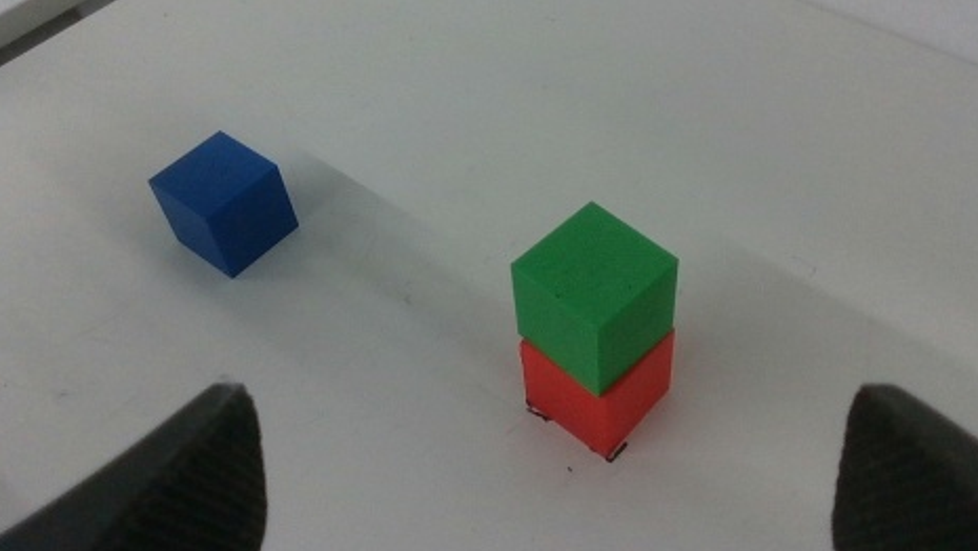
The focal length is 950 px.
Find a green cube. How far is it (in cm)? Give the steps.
Position in the image: (594, 276)
Edges: (541, 240), (650, 348)
Size in the image = sqrt((650 - 541)^2 + (348 - 240)^2) = 153 px
Actual size: about 6.7 cm
Depth = focal length * actual size / size in the image = 950 * 6.7 / 153 = 41.6 cm
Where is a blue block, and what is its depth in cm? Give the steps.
Position in the image: (219, 192)
Edges: (192, 152), (263, 254)
Size in the image = sqrt((263 - 192)^2 + (254 - 152)^2) = 124 px
Actual size: about 6.9 cm
Depth = focal length * actual size / size in the image = 950 * 6.9 / 124 = 52.9 cm
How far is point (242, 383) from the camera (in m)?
0.492
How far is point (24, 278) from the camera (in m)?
0.555
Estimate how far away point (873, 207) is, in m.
0.536
